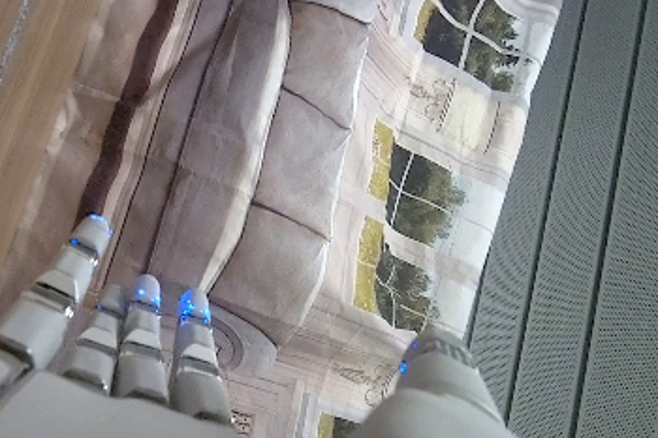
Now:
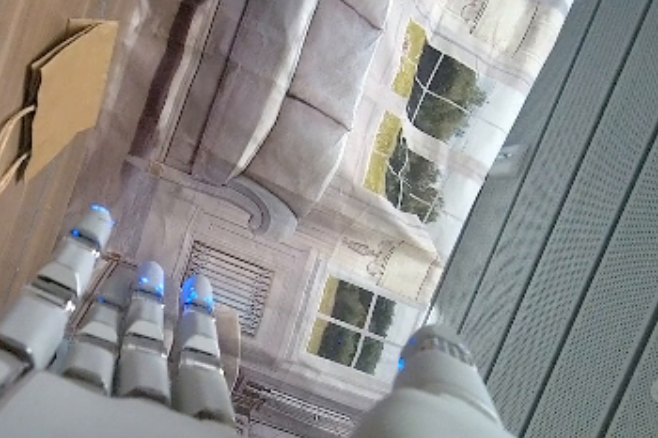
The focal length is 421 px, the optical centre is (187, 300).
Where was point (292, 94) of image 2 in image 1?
[258, 203]
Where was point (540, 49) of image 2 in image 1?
[510, 146]
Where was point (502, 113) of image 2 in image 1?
[485, 212]
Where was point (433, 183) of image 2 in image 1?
[424, 291]
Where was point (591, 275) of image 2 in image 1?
[582, 369]
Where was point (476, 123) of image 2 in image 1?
[459, 223]
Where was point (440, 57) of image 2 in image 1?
[411, 156]
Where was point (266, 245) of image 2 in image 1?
[240, 382]
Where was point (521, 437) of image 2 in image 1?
out of view
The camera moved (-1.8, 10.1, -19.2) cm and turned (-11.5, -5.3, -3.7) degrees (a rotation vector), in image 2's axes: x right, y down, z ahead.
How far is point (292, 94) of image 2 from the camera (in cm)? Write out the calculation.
Match in image 1: (258, 203)
Lens distortion: small, but non-square pixels can throw off triangulation
Estimated depth ≈ 76.6 cm
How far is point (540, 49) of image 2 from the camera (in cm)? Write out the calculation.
Match in image 1: (510, 146)
Lens distortion: small, but non-square pixels can throw off triangulation
Estimated depth ≈ 88.9 cm
